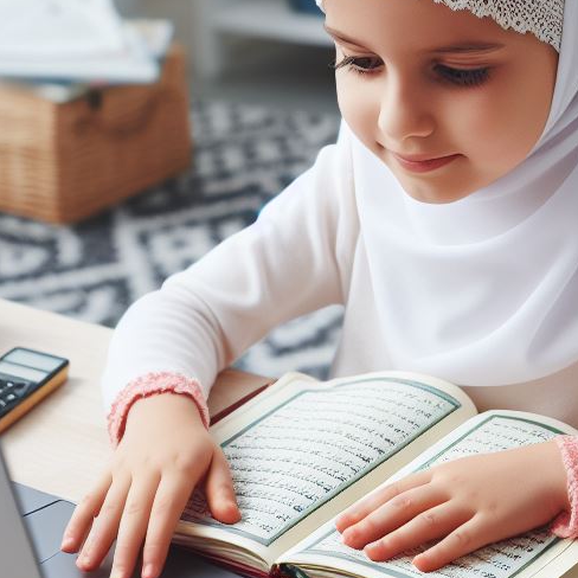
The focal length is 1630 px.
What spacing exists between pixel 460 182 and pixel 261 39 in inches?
119

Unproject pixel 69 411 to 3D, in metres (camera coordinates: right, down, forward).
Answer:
(-0.16, 0.09, 1.19)

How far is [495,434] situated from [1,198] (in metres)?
2.10

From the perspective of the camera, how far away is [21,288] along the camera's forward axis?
2733mm

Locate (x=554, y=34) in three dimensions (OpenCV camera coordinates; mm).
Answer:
(171, -163, 1049)

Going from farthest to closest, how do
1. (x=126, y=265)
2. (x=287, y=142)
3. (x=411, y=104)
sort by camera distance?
(x=287, y=142)
(x=126, y=265)
(x=411, y=104)

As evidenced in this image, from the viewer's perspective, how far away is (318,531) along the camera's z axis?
0.97m

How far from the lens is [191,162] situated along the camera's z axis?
326 cm

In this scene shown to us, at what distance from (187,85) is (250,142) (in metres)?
0.29

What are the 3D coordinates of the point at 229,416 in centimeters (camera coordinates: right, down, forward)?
(-4, 9, 114)

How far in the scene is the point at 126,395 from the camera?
112 cm

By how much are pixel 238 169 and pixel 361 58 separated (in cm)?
220

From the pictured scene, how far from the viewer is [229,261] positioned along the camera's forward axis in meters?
1.29

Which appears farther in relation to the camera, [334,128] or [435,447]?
[334,128]

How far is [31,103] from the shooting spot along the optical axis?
2886mm

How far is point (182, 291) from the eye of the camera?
1260 mm

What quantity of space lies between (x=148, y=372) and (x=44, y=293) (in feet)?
5.25

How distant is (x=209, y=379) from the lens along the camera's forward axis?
1202 millimetres

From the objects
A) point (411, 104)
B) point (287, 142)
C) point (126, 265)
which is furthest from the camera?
point (287, 142)

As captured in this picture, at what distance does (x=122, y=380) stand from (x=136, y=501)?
0.17 meters

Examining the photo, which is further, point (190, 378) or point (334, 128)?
point (334, 128)

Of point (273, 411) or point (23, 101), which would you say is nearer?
point (273, 411)

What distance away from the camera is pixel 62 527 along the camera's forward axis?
1.02 m
